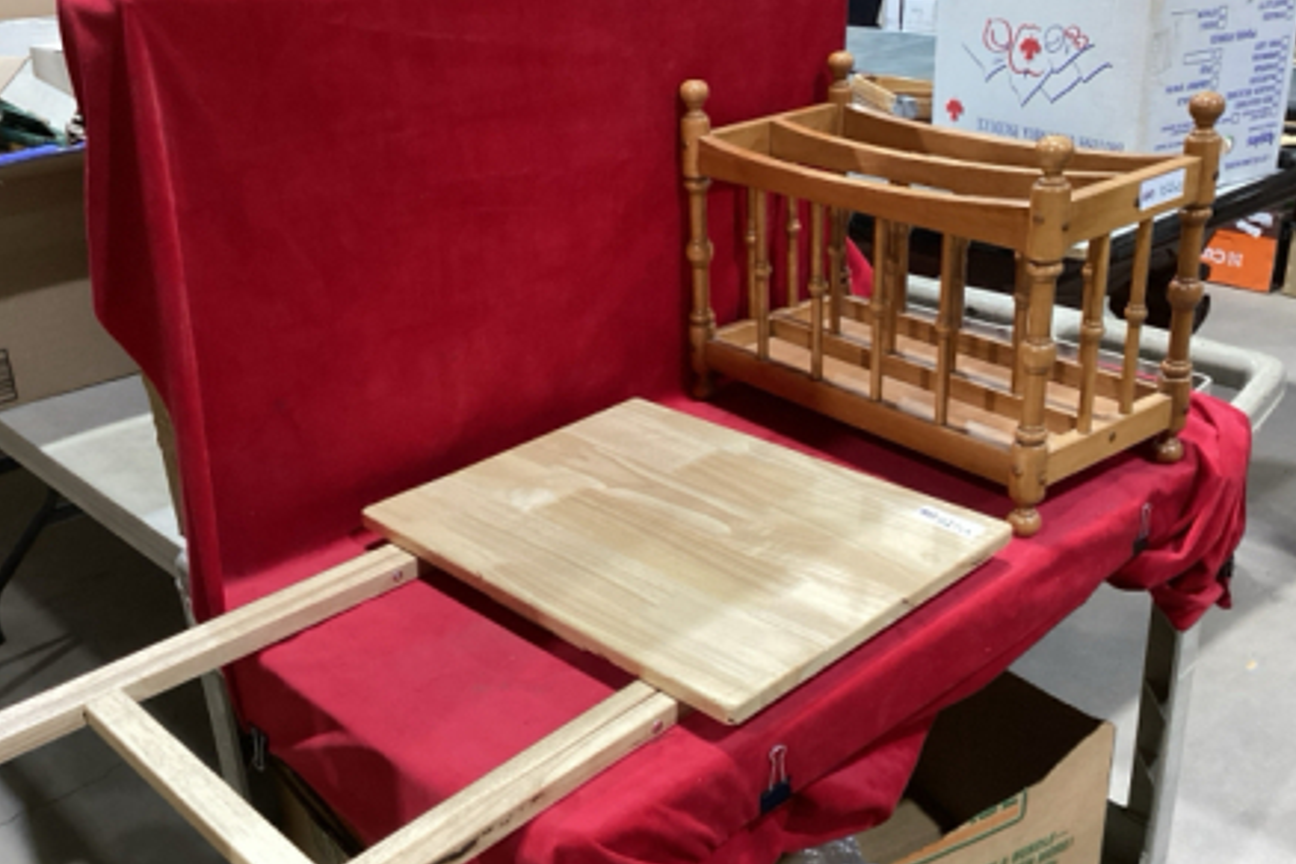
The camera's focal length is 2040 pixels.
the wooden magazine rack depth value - 1.84 m.
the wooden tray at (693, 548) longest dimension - 0.53 m.
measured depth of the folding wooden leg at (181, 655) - 1.67 m.
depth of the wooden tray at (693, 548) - 1.74 m.
